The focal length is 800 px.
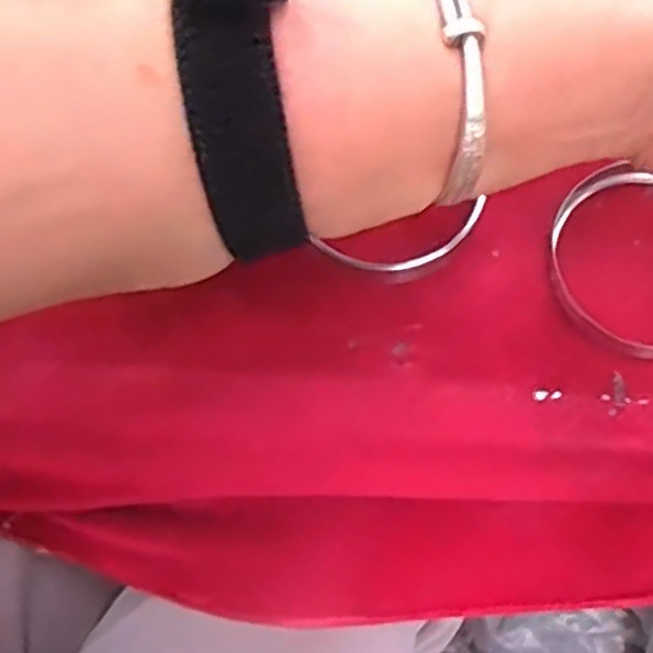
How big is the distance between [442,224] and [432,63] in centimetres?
11.2

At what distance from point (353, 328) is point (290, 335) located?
0.022 meters

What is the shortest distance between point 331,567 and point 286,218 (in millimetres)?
186

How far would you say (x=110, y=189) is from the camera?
176mm

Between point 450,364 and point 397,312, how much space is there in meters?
0.026

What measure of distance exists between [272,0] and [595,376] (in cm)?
16.2

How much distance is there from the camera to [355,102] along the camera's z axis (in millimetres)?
172

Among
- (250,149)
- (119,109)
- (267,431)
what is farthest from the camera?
(267,431)

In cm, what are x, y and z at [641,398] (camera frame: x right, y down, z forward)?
(10.6, 2.4, 25.6)

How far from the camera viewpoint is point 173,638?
1.226 ft

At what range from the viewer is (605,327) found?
0.264m

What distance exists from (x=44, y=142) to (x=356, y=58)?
0.213 feet

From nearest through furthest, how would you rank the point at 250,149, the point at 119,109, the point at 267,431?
1. the point at 119,109
2. the point at 250,149
3. the point at 267,431

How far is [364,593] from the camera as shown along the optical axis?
1.143 feet

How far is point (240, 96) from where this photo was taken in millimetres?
186

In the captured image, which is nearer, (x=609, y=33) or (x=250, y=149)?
(x=609, y=33)

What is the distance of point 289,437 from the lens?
0.276 m

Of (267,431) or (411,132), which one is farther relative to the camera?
(267,431)

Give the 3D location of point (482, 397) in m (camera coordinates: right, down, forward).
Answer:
(0.053, 0.024, 0.266)

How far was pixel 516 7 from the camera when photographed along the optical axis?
6.75 inches

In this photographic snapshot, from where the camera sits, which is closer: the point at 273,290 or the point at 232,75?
the point at 232,75

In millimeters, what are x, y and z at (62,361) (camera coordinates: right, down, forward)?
(-86, 11, 286)

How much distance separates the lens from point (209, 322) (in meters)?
0.286
